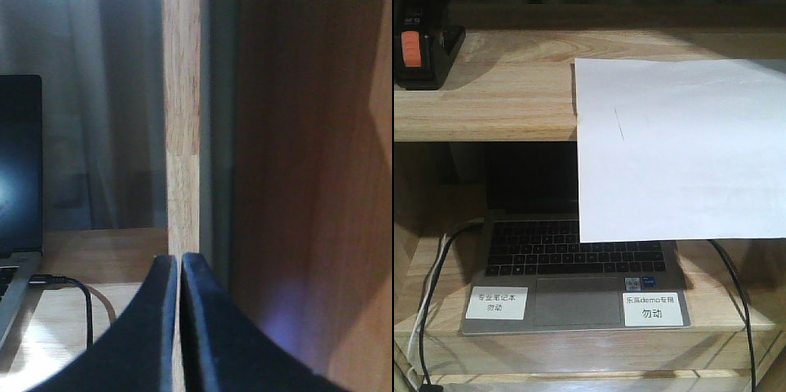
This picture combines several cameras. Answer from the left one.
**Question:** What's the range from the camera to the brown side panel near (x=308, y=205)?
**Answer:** approximately 458 millimeters

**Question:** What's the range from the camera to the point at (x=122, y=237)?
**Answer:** approximately 573 millimeters

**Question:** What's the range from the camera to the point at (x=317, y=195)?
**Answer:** approximately 437 millimeters

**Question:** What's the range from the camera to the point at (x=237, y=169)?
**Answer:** approximately 705 millimeters

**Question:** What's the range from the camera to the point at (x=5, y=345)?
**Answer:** approximately 356 millimeters

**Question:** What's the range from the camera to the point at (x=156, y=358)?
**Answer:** approximately 66 millimeters

